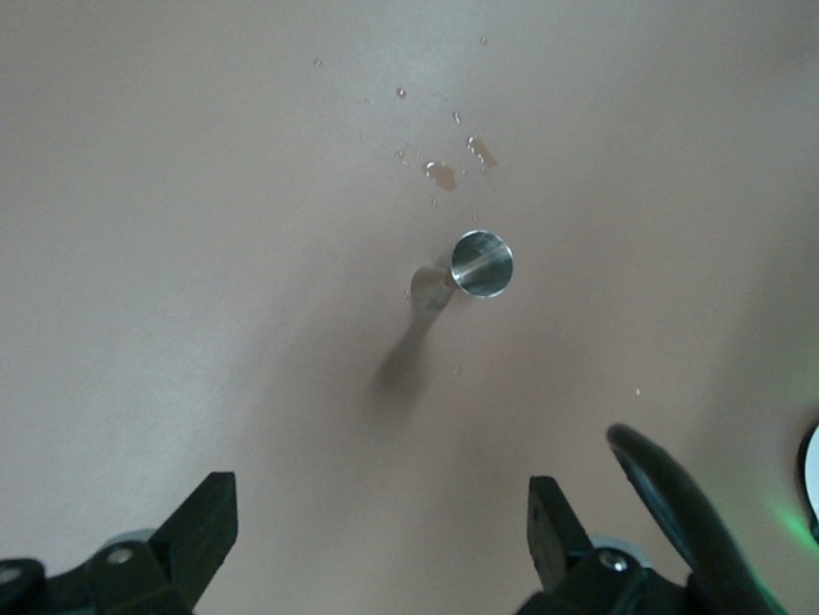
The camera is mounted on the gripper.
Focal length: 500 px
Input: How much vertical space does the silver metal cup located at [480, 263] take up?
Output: It stands 11.2 cm high.
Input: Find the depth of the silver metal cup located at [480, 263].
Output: Its depth is about 37.2 cm.
